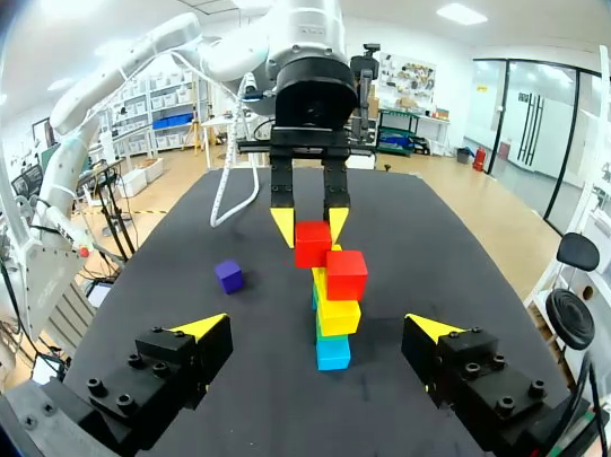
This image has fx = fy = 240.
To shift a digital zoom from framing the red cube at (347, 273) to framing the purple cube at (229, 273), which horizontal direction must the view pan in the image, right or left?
left
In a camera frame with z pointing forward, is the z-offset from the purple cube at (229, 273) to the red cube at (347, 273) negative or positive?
negative
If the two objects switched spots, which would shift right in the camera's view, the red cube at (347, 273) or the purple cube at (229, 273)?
the purple cube
